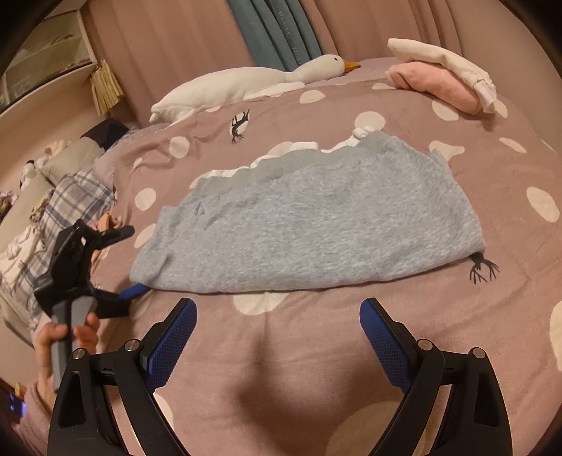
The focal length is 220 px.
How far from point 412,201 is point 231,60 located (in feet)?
4.112

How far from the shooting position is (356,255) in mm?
160

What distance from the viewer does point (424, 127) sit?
0.288 metres

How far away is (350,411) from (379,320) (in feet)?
0.236

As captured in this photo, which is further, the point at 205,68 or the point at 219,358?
the point at 205,68

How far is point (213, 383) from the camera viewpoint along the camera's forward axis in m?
0.141

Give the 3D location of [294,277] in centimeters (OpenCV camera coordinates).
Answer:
(1.1, 2.9, 16.9)

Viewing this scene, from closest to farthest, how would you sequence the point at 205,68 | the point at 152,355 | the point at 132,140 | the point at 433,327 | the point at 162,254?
the point at 152,355
the point at 433,327
the point at 162,254
the point at 132,140
the point at 205,68

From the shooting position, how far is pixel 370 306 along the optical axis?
9.9 cm

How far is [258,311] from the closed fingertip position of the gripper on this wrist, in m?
0.059

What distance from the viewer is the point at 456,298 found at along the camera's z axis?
118 millimetres

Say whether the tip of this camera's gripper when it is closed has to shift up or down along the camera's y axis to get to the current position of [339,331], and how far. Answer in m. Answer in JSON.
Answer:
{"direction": "down", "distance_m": 0.030}

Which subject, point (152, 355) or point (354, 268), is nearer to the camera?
point (152, 355)

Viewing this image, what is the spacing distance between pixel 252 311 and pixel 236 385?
0.067m

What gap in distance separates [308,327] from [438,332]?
0.099 metres

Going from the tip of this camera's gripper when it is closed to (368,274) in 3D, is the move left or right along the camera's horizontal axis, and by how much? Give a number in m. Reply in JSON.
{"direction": "right", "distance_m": 0.066}

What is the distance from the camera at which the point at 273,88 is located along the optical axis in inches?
22.31

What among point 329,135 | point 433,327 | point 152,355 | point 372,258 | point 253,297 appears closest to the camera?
point 152,355

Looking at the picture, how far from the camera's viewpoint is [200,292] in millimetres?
210

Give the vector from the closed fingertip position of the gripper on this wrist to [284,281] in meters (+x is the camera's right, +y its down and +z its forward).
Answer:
(0.002, -0.003, 0.043)

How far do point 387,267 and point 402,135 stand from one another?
0.926 ft

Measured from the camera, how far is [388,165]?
0.213 metres

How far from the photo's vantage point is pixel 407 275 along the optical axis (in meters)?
0.147

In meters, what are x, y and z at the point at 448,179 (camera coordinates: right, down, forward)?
(0.159, -0.058, 0.153)

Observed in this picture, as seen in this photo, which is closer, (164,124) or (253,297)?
(253,297)

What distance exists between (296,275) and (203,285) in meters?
0.097

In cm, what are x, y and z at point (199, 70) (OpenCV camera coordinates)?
(-47.4, -99.4, 90.5)
